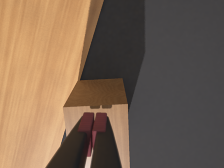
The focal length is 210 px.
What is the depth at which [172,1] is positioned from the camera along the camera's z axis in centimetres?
15.5

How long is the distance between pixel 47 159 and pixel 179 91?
0.133 metres

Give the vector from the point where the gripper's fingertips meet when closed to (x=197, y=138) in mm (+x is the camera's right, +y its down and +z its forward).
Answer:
(85, 28, 78)

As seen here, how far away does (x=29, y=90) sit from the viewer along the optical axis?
0.567 ft

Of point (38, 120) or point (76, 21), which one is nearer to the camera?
point (76, 21)

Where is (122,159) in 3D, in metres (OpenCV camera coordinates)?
(0.007, 0.046, 0.128)

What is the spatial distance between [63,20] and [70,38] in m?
0.014

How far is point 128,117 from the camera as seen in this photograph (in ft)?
0.597

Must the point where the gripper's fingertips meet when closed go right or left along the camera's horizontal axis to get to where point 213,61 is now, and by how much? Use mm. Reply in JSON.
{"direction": "right", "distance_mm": 90}

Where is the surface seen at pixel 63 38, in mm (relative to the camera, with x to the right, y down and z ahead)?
(-38, -35, 161)

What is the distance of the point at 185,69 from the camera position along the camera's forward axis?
0.557 feet

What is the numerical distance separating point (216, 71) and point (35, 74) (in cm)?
14.7

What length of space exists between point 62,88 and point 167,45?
92 mm

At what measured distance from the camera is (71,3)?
154mm

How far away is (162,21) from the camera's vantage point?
159 mm

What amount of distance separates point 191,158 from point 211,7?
0.133m

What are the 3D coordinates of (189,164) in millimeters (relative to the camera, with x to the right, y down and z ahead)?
(73, 76, 196)

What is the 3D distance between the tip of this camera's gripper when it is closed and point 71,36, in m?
0.080

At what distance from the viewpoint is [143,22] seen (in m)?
0.159

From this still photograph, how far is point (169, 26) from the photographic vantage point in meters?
0.160

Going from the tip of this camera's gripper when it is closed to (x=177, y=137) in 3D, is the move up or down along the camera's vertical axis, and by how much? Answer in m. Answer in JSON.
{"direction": "down", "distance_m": 0.027}

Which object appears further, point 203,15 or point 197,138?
point 197,138

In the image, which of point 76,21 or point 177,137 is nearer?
point 76,21

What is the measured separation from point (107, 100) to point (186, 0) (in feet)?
0.319

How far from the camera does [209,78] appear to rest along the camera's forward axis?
172mm
